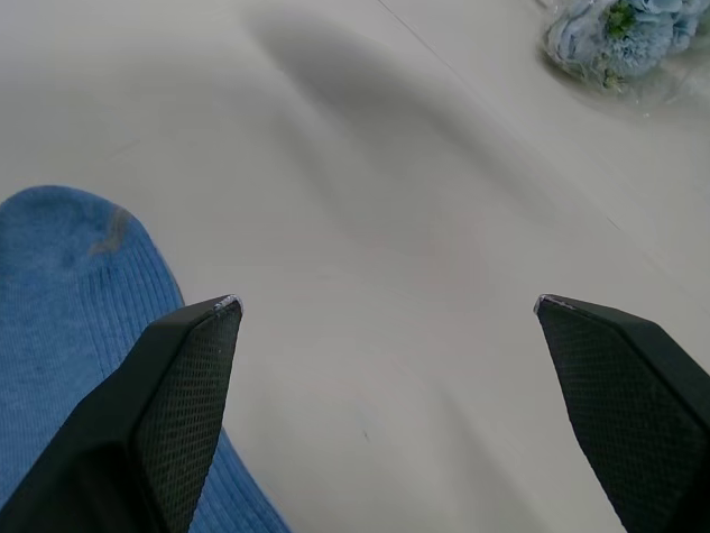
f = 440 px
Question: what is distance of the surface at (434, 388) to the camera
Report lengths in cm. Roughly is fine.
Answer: 19

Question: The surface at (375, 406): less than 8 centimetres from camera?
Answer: nope

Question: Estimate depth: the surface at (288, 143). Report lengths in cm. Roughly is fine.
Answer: 27

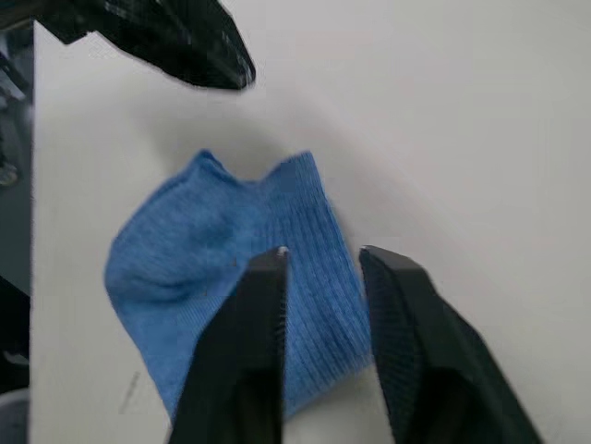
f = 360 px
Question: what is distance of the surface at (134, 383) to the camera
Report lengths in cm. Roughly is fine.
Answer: 15

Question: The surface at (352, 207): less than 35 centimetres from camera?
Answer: yep

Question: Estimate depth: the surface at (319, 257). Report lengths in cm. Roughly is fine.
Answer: 14

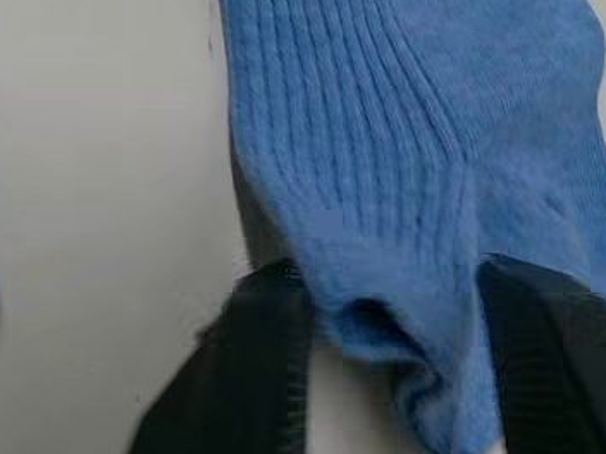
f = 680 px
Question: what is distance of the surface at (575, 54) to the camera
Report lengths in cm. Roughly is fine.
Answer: 14

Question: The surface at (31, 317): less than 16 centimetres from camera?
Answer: yep

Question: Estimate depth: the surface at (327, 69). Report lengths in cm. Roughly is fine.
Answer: 11

